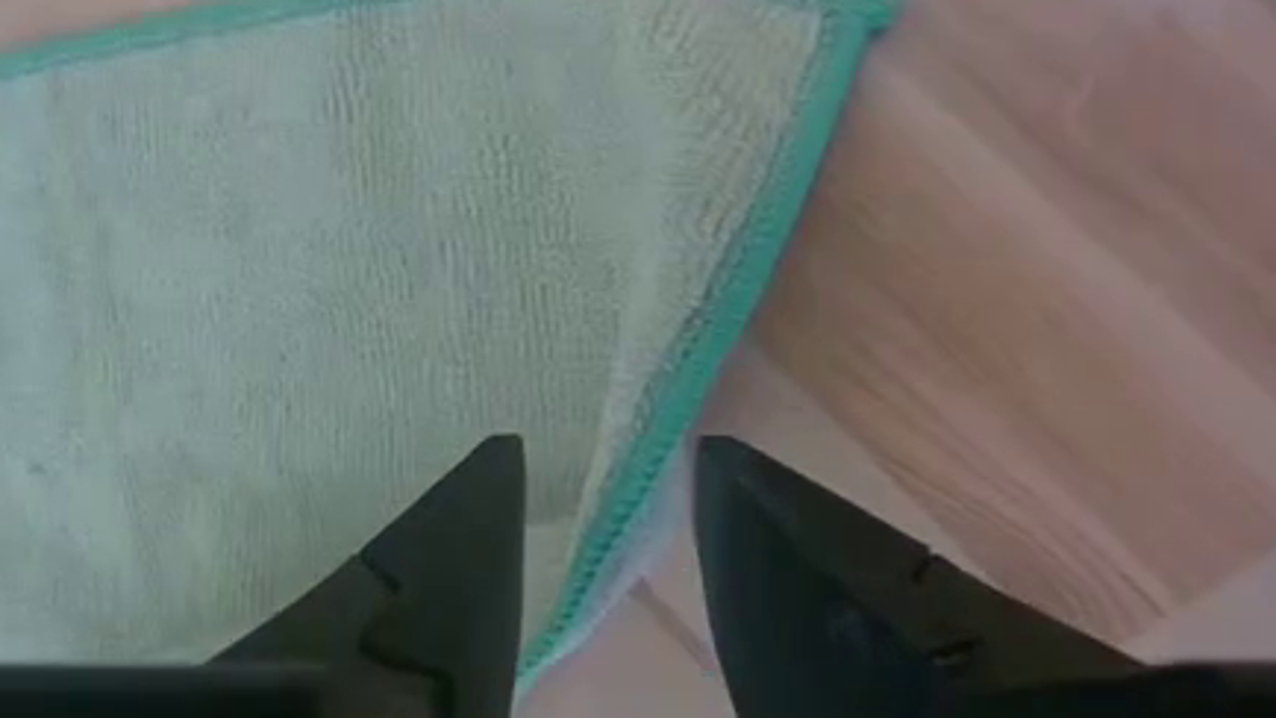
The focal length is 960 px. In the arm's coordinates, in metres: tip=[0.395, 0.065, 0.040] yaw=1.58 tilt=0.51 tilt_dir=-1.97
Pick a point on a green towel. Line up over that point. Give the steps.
Green towel: pixel (74, 316)
Going straight down, the gripper lands at: (720, 383)
Offset right in the image ≈ -0.149 m
Offset up in the image ≈ -0.003 m
Image right, in the arm's axes = (cos(yaw), sin(yaw)) = (cos(1.58), sin(1.58)) = (-0.009, 1.000)
Image up, in the arm's axes = (-sin(yaw), cos(yaw)) = (-1.000, -0.009)
Move = offset right * image right + offset up * image up = -0.149 * (-0.009, 1.000) + (-0.003) * (-1.000, -0.009) = (0.004, -0.149) m
New position = tip + move = (0.395, 0.065) + (0.004, -0.149) = (0.399, -0.084) m
Distance to move = sqrt(0.004^2 + (-0.149)^2) = 0.149 m
Already lined up (within 0.02 m)? 0.149 >= 0.02, so no
